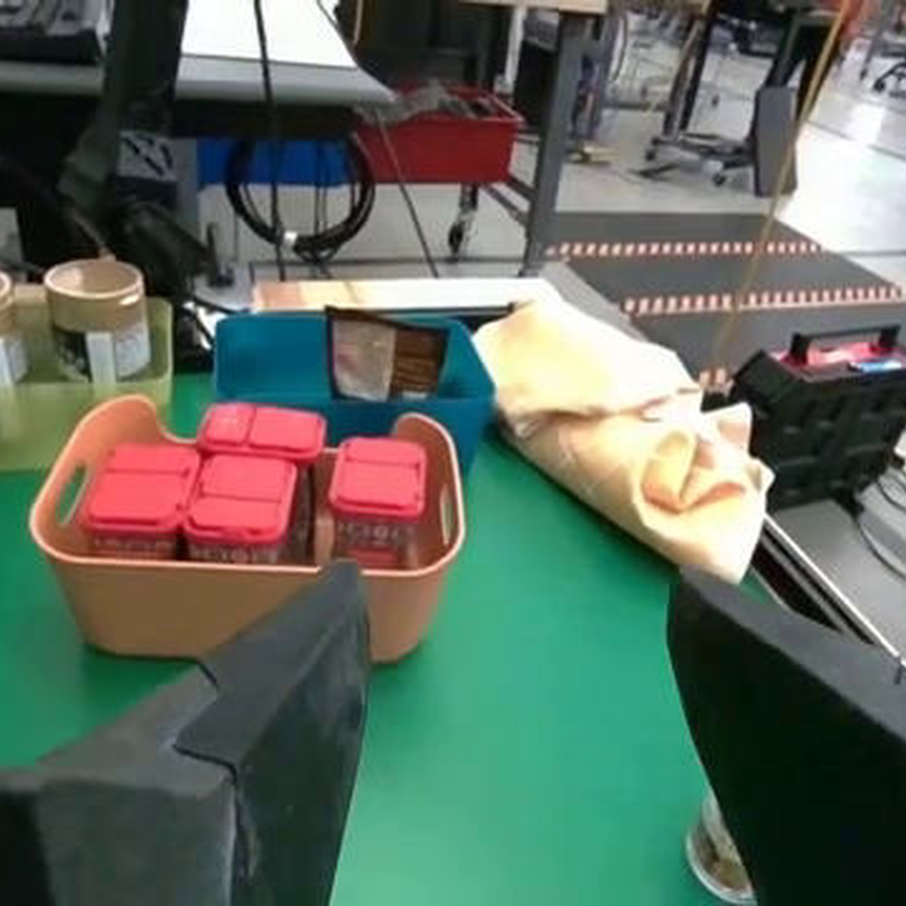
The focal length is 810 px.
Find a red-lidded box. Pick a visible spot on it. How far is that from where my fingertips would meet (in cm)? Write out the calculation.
Where the fingertips would meet: at (530, 596), depth ≈ 10.9 cm
Red-lidded box: at (378, 476), depth ≈ 42.3 cm
Forward = object depth - fingertip depth = 42.3 - 10.9 = 31.4 cm
Right of the fingertips ≈ -4.8 cm
Down from the fingertips ≈ -0.9 cm
Total distance = √(forward² + right² + down²) = √(31.4² + (-4.8)² + (-0.9)²) = 31.8 cm
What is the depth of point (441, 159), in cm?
261.6
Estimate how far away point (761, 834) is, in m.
0.080
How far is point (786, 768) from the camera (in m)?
0.075
